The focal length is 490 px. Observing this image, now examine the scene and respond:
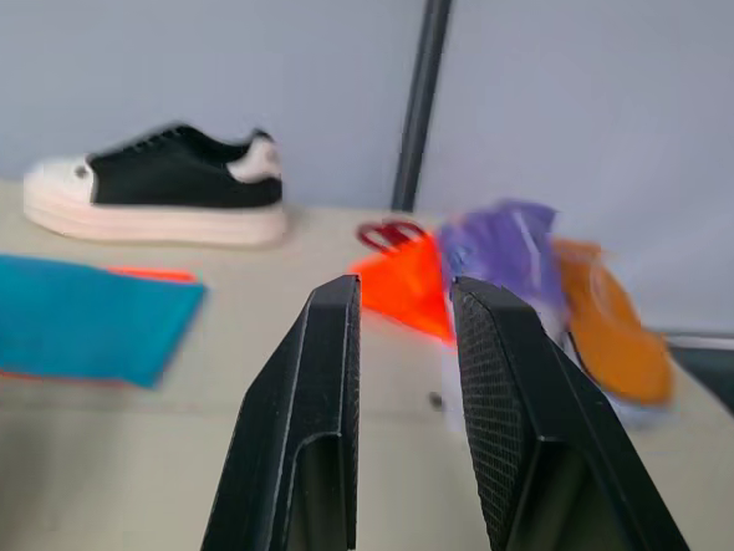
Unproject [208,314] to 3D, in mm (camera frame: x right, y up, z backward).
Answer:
(-126, -31, -388)

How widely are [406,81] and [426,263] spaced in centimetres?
46.1

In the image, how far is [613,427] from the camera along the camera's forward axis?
6.2 cm

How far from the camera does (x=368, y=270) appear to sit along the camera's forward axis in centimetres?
44.0

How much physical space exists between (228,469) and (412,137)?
813 millimetres

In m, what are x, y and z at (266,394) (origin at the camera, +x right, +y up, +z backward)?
(-0.013, -0.016, -0.066)

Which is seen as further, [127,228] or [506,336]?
[127,228]

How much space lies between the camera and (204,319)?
378mm

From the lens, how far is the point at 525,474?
6.2cm

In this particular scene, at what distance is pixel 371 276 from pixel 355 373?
1.210ft

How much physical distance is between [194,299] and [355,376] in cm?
36.4

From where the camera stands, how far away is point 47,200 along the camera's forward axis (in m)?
0.442

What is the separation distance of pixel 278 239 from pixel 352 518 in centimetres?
47.5

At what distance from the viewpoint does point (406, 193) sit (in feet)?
2.817

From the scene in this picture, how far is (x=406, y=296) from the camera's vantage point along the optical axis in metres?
0.425

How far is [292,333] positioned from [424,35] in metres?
0.800

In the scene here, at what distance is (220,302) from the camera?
40.6 centimetres

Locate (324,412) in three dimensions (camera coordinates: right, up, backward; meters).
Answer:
(-0.005, -0.017, -0.061)

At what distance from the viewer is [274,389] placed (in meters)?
0.066

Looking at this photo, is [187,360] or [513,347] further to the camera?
[187,360]

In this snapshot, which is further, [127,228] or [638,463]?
[127,228]
